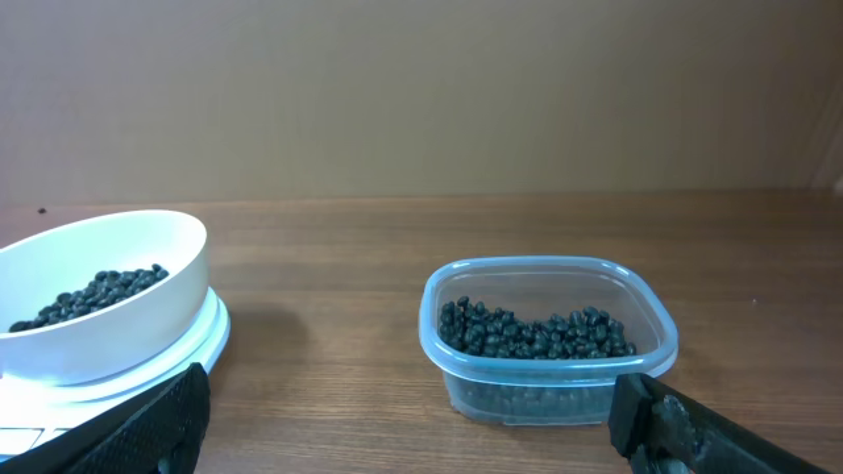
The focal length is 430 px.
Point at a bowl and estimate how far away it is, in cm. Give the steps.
Pixel: (505, 390)
Endpoints: (420, 341), (677, 341)
Apparent span = 677 - 420 = 257 px
Actual span ≈ 15.4 cm
Distance = focal length * actual span / apparent span = 430 * 15.4 / 257 = 25.8 cm
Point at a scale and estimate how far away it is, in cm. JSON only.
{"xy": [42, 410], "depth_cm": 29.1}
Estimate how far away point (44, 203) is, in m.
0.671
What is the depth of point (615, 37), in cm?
51.5
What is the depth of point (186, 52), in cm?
54.8
